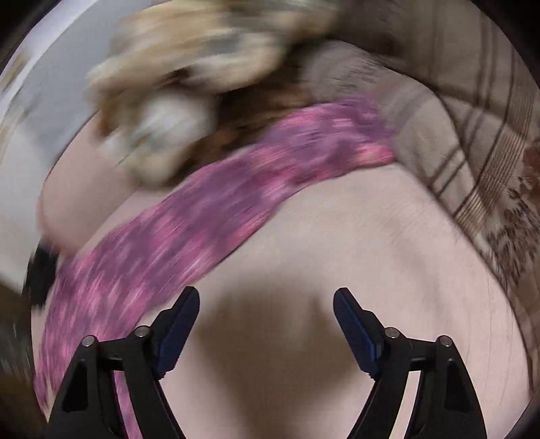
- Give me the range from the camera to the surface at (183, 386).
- about 5.4 inches
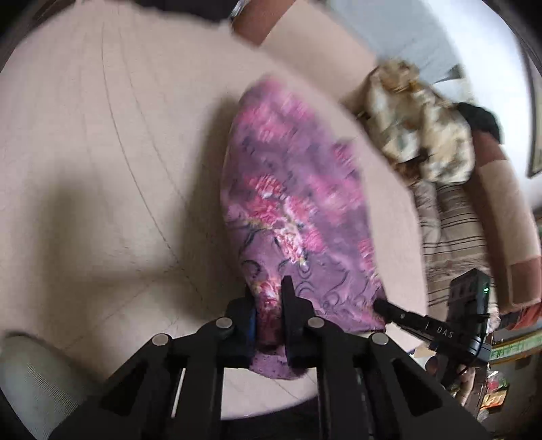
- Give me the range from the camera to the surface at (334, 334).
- about 2.7 inches
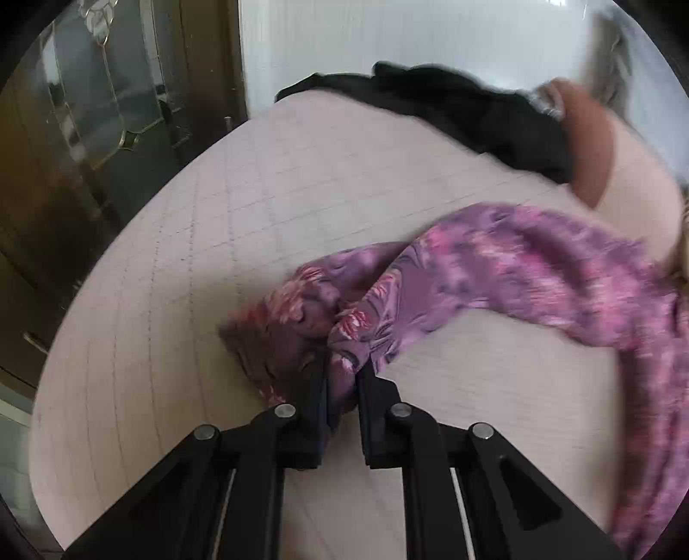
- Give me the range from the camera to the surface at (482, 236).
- about 7.5 inches
